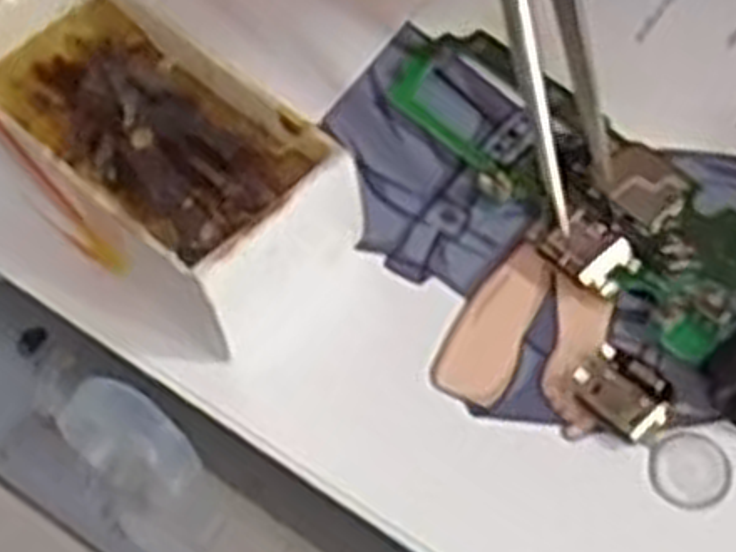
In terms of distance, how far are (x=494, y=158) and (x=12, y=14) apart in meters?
0.06

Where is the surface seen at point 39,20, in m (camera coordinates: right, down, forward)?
(-0.038, -0.029, 0.147)

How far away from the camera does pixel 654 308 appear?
0.13 meters

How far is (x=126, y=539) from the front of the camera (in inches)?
5.64

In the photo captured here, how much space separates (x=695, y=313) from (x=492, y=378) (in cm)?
2.1

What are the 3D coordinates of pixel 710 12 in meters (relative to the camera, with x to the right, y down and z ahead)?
(0.041, -0.031, 0.155)

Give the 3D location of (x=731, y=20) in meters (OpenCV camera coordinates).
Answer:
(0.043, -0.030, 0.153)

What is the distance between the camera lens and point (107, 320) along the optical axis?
142mm

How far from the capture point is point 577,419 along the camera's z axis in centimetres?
13.0

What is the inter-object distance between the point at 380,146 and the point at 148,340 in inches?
1.39

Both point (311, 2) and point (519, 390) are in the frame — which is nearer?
point (519, 390)

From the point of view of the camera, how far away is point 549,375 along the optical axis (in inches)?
5.24

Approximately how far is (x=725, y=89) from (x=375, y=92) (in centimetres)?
4.0

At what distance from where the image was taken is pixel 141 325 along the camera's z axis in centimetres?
14.0

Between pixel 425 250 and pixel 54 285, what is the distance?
1.64 inches

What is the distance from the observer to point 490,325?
0.14 m

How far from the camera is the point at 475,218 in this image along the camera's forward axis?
0.14 m

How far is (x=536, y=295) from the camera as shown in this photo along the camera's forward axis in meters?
0.14

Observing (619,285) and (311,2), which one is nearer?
(619,285)

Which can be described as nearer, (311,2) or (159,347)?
(159,347)
